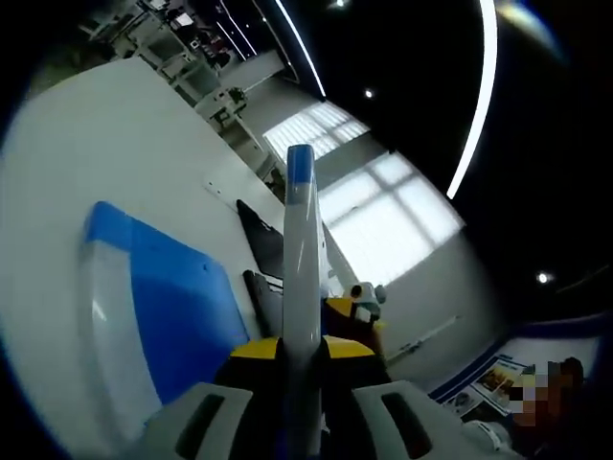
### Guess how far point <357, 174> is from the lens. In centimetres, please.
283.4 cm

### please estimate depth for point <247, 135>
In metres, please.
2.990 m

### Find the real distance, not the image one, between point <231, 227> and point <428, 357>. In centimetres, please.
246.8 cm

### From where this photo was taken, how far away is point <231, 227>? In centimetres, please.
42.8 cm

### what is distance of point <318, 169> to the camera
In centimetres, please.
313.1 cm

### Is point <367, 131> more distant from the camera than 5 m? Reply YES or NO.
NO

